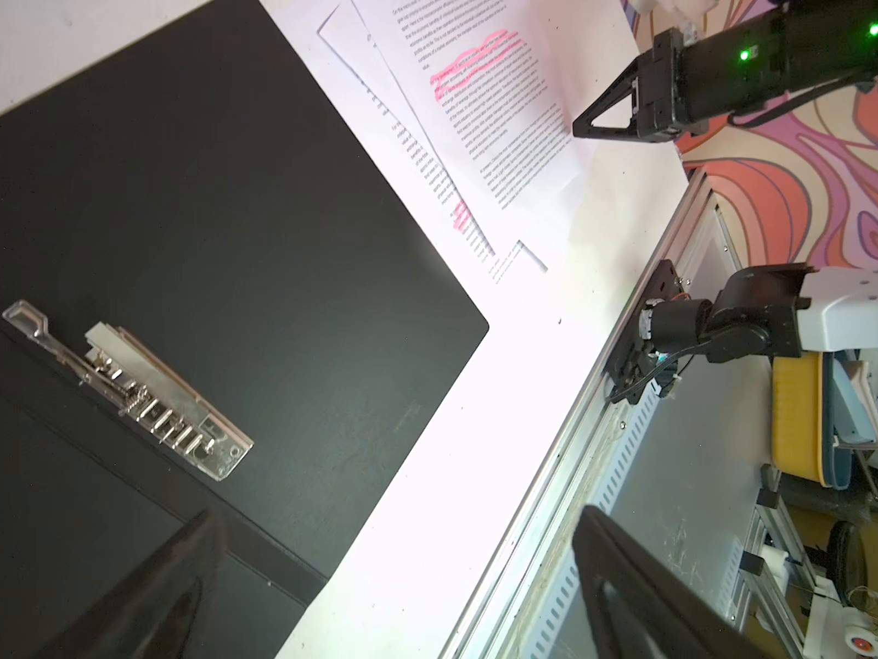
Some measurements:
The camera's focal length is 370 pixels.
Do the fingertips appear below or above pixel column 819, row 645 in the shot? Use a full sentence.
In the shot, the fingertips are above pixel column 819, row 645.

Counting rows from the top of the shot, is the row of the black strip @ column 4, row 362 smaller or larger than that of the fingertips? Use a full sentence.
The row number is smaller for the black strip @ column 4, row 362.

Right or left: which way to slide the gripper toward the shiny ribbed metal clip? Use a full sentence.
With the gripper as reference, the shiny ribbed metal clip sits to the left.

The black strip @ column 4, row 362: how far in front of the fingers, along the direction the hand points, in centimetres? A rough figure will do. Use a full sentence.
In the gripper's forward direction, the gap from the tips to the black strip @ column 4, row 362 measures 9 centimetres.

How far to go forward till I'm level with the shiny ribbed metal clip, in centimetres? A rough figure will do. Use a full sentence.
The shiny ribbed metal clip lies ahead of the gripper tips, along the gripper axis, by 11 centimetres.

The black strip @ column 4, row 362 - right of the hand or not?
No

